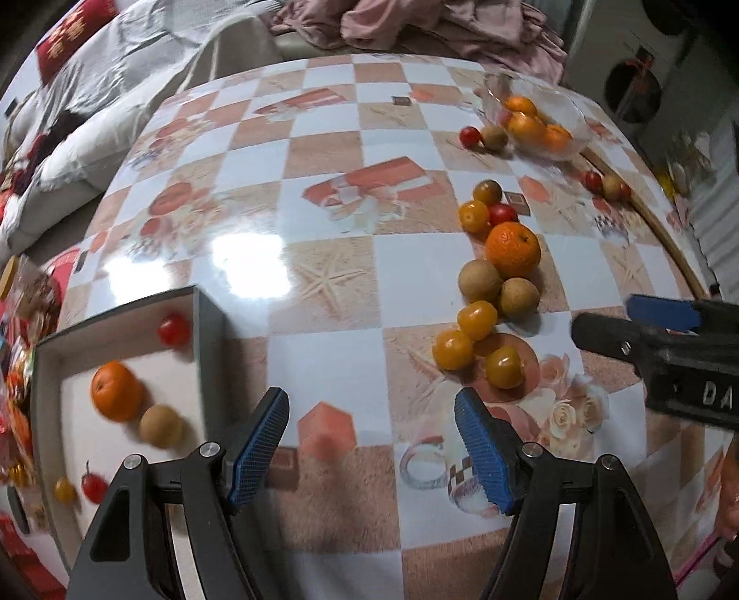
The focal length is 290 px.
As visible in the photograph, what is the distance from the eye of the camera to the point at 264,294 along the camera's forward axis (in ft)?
0.558

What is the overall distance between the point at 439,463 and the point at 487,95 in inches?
12.07

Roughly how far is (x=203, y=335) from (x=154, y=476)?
0.275 feet

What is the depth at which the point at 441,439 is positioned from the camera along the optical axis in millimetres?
135

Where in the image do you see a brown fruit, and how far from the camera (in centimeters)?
(161,425), 11.2 centimeters

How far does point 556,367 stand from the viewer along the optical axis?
149 mm

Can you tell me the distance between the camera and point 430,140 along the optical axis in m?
0.231

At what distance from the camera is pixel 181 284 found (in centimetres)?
17.4

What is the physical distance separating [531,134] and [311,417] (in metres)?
0.292

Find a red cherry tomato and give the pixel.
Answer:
[173,329]

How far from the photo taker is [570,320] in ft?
0.530

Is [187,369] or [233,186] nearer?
[187,369]

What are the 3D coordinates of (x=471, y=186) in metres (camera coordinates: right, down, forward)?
(0.080, -0.091, 0.207)

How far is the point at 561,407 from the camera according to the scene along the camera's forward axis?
0.139 metres

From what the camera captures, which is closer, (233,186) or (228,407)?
(228,407)

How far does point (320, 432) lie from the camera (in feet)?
0.451

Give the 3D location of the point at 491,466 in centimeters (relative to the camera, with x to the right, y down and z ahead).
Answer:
(3.6, 4.9, 6.9)

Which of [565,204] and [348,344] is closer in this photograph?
[348,344]

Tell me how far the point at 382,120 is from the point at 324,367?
237mm
